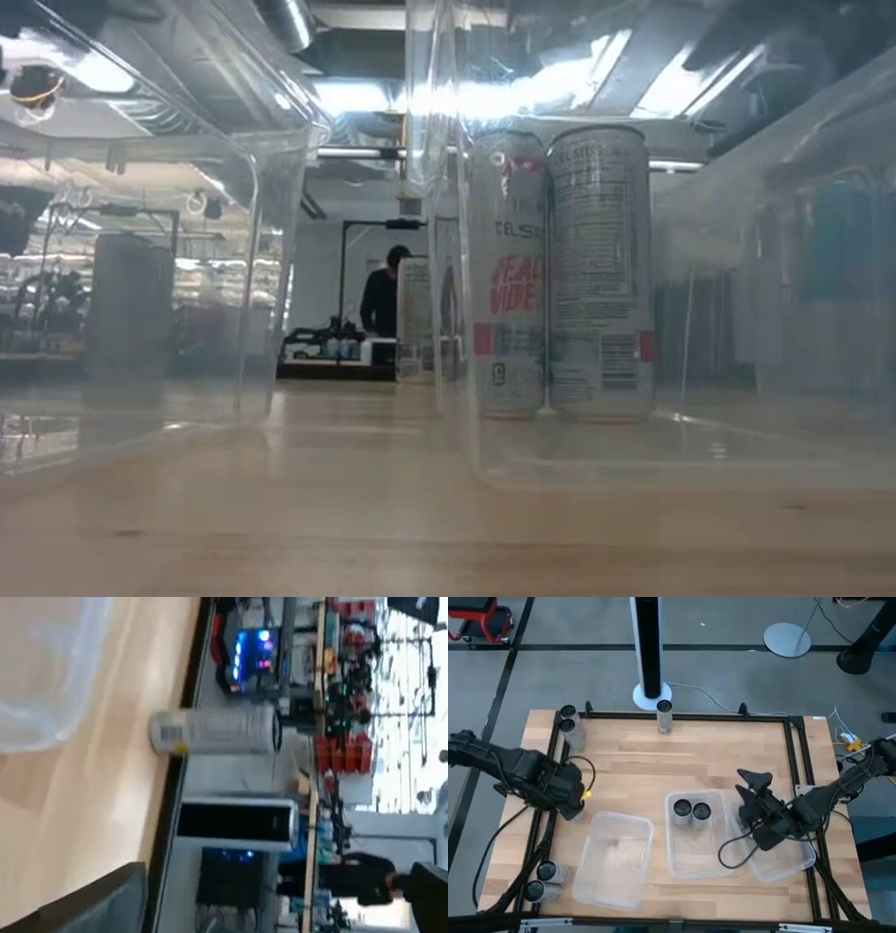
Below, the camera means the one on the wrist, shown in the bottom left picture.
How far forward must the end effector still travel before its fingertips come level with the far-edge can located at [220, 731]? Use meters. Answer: Around 0.360 metres to go.
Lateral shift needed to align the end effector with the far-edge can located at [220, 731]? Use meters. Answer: Probably 0.042 metres to the left.
